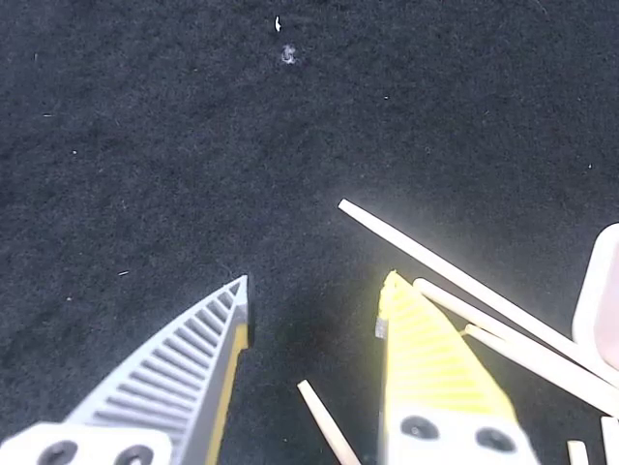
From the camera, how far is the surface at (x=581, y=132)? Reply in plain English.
Maybe 0.213 m.
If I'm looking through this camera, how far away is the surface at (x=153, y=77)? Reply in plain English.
The camera is 0.188 m from the surface at (x=153, y=77).
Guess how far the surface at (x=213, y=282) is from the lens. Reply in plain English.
The surface at (x=213, y=282) sits about 0.166 m away.
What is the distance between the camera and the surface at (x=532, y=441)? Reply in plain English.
0.165 m, roughly.
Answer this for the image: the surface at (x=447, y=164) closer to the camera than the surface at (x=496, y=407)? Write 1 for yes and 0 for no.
0
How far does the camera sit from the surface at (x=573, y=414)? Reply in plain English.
Depth: 0.171 m.
